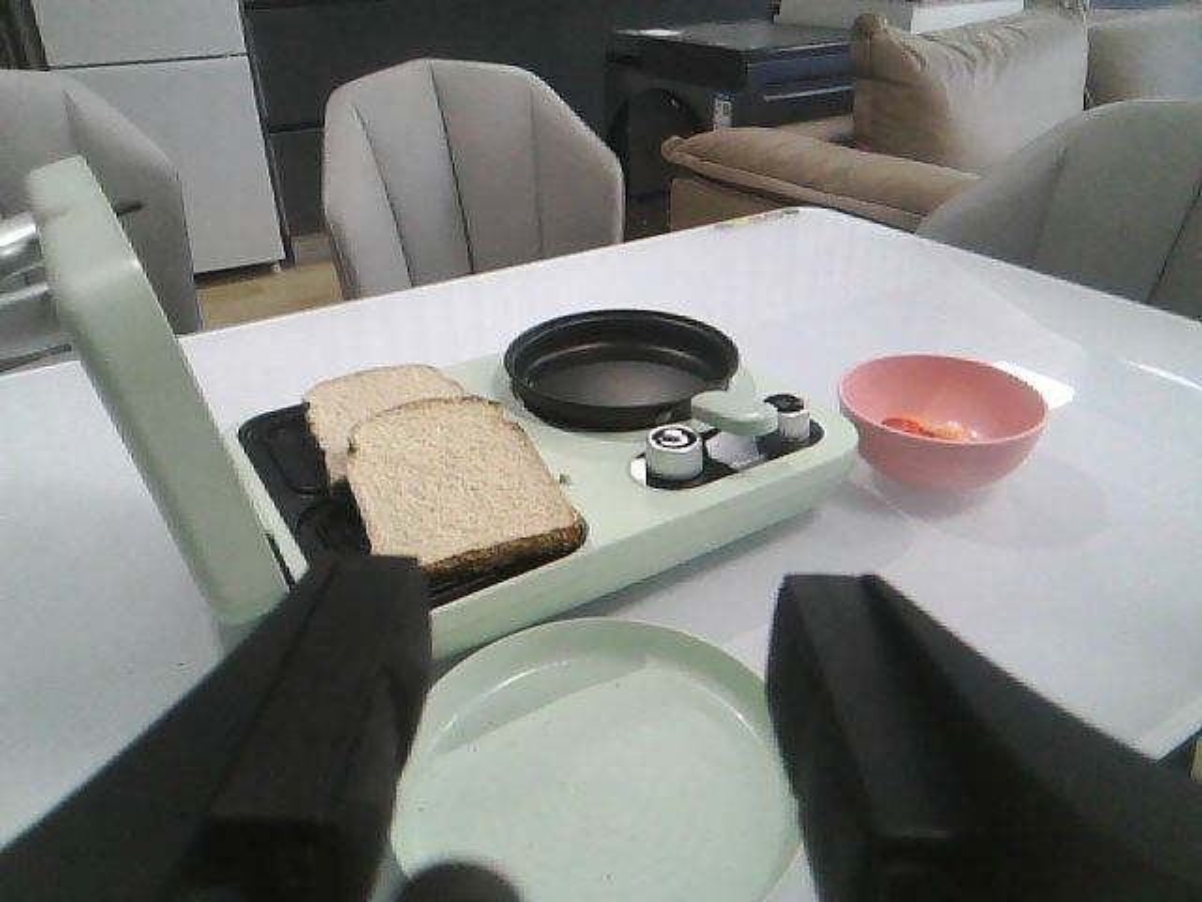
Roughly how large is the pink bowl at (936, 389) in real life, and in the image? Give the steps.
Real span ≈ 12.1 cm
Edge pixels: (853, 421), (1045, 421)
Span in pixels = 1045 - 853 = 192 px
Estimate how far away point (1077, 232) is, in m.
1.104
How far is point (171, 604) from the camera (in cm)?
53.8
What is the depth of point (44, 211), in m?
0.402
